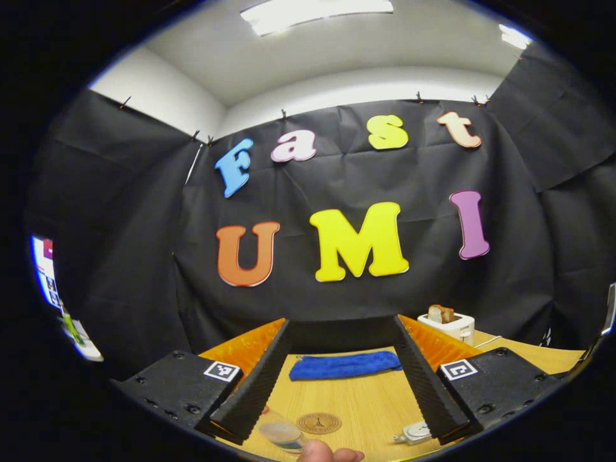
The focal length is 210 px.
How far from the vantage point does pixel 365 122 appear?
82.6 centimetres

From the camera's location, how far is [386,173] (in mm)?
722

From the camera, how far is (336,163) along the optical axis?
79.3cm

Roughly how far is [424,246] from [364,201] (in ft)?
0.93

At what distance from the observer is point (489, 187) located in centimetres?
58.5

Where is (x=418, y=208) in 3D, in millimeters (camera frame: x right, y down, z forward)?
(388, -93, 651)

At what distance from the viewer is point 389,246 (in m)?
0.64

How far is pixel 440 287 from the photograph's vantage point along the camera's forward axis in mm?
571

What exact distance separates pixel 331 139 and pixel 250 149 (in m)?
0.43

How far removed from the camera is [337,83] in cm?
114.9

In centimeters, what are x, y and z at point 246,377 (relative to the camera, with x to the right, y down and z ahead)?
(-3.3, 7.5, 6.8)

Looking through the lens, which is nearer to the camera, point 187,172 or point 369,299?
point 369,299

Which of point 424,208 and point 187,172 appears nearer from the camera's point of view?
point 424,208

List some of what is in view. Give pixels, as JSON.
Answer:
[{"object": "ceiling light panel", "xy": [315, 11]}]

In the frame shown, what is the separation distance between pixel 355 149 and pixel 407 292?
0.67 m

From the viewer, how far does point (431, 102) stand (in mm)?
764

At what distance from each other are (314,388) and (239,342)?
505 mm

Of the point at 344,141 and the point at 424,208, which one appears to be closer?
the point at 424,208
